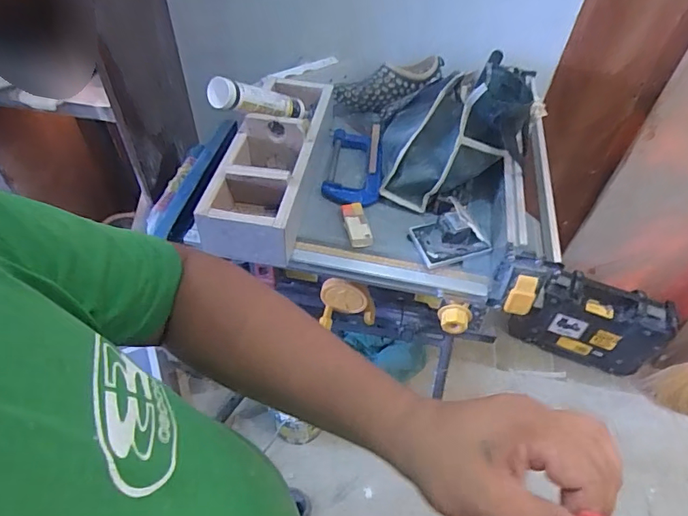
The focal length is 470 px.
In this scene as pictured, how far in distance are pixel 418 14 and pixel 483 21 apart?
0.552ft

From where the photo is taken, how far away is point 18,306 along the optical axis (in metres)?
0.221

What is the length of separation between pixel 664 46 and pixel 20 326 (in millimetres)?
1284

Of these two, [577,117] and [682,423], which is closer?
[577,117]

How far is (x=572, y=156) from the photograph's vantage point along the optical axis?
1.306 m

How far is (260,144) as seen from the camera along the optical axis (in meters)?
0.847

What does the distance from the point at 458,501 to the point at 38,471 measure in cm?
20.5

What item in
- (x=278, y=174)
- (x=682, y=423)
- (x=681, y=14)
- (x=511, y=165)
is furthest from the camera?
(x=682, y=423)

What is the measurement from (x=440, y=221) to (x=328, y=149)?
0.313m

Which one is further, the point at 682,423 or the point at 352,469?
the point at 682,423

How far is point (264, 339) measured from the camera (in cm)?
33.9

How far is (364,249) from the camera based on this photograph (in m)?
0.790

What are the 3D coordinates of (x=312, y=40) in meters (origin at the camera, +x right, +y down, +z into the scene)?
(-0.096, -0.658, 1.414)

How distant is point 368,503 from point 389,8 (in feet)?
4.444

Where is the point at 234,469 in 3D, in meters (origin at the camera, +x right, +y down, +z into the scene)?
(-0.078, 0.151, 0.334)

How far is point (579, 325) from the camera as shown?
1.469m

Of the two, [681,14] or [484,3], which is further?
[484,3]

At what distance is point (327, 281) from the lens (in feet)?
2.954

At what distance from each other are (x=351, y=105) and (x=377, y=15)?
435 millimetres

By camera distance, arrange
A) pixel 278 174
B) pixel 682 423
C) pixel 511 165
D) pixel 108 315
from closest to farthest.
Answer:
pixel 108 315 < pixel 278 174 < pixel 511 165 < pixel 682 423

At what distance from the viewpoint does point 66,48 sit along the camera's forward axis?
1005 mm

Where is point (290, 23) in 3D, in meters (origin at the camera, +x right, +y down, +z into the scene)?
(-0.156, -0.680, 1.355)

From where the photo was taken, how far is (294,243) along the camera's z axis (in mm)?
806
